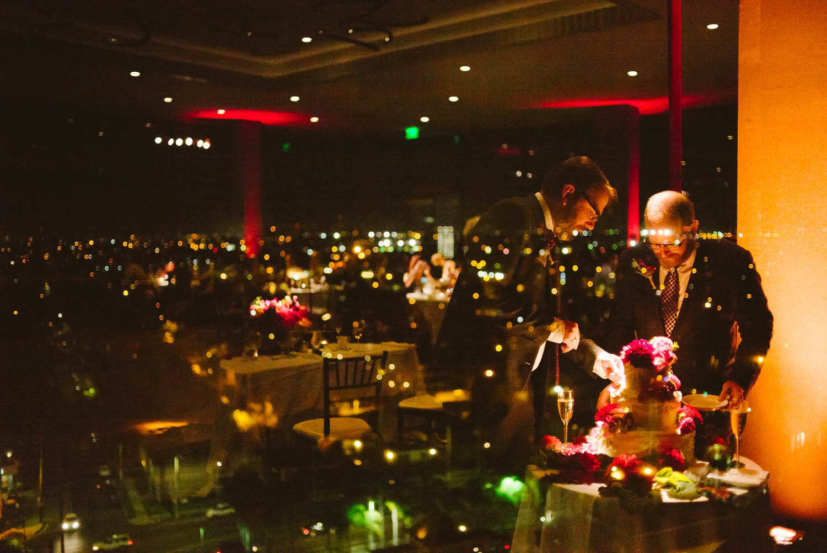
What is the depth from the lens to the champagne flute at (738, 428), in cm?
205.9
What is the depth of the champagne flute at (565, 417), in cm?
221.9
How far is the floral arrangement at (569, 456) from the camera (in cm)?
201.8
